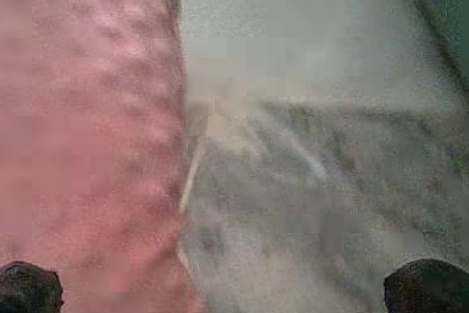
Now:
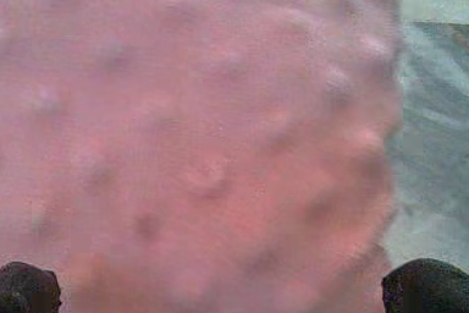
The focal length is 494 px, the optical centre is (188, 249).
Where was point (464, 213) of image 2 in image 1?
[306, 251]
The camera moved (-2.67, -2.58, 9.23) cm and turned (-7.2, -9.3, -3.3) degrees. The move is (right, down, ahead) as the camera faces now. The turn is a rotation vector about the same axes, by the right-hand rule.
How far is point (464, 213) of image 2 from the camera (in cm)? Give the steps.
In image 1: (306, 251)
Lens distortion: small
Without the rotation = (306, 251) rotated by (7.2, 9.3, 3.3) degrees = (398, 197)
Parallax in x = 398 - 464 = -66 px
Pixels from centre = 398 - 188 = 210 px
Depth = (focal length × move right - pixels from centre × move ahead) / parallax = (494 × (-2.67) - 210 × 9.23) / (-66) = (-1318.98 - 1938.3) / (-66) = -3257.28 / (-66) = 49.4 cm
